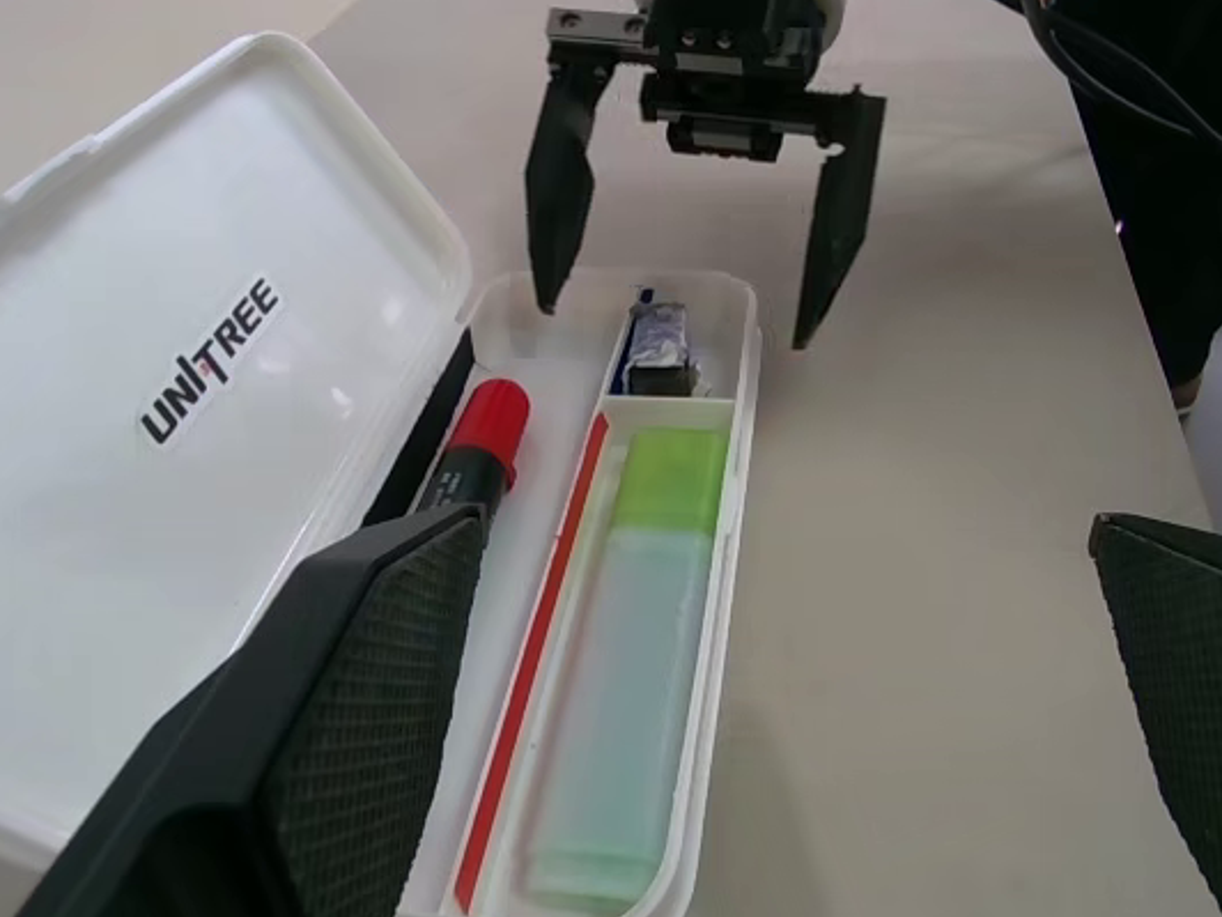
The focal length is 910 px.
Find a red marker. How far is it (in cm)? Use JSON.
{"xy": [478, 465], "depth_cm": 24.0}
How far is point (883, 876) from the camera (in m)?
0.170
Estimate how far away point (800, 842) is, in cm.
17.6
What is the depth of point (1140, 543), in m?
0.091
